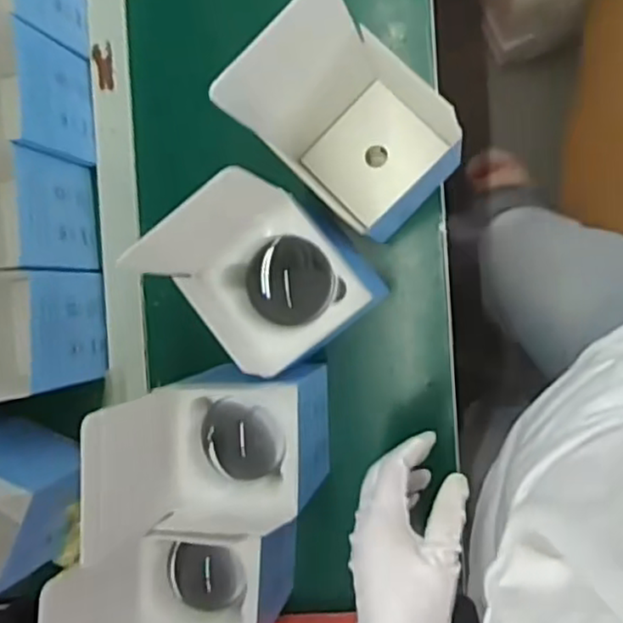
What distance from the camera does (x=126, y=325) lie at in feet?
2.237

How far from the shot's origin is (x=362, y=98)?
1.927 ft

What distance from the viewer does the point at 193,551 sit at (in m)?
0.576

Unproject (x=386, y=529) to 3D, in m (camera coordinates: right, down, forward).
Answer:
(0.051, 0.144, 0.448)

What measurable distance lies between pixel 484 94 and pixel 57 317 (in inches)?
37.22

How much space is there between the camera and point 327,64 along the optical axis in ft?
1.554

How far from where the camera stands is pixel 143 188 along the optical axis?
2.241 ft

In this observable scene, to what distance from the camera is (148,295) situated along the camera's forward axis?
665mm

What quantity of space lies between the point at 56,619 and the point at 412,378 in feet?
1.111

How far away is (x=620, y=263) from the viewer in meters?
0.693

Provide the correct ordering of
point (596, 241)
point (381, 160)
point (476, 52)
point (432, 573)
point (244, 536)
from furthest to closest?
point (476, 52) > point (596, 241) > point (381, 160) > point (244, 536) > point (432, 573)

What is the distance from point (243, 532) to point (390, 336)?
219 mm

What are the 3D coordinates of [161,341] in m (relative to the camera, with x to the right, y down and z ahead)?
(-0.145, 0.029, 0.665)

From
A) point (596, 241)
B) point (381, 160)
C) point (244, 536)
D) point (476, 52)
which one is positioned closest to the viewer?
point (244, 536)

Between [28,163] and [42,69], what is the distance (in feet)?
0.287

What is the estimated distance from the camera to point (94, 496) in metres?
0.441

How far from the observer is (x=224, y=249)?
1.764 ft

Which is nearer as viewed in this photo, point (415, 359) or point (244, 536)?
point (244, 536)

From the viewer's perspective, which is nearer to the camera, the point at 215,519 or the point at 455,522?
the point at 455,522

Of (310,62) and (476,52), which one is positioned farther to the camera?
(476,52)

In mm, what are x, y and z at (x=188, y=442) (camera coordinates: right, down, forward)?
(-99, 106, 556)

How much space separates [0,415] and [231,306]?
30.3 cm

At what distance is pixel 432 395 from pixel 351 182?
208 mm
